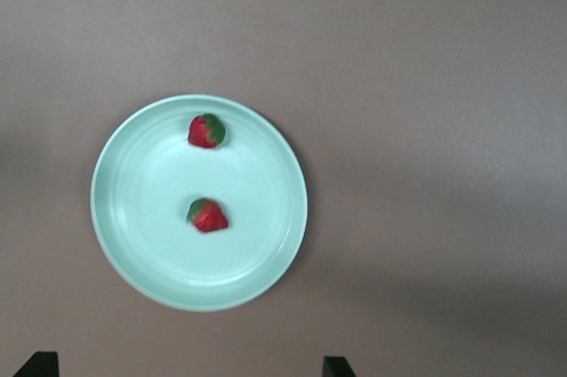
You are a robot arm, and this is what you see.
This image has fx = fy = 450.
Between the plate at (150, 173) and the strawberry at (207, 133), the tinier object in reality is the strawberry.
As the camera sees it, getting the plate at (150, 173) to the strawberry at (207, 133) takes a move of 5.5 cm right, 3.0 cm up and 4.6 cm back.
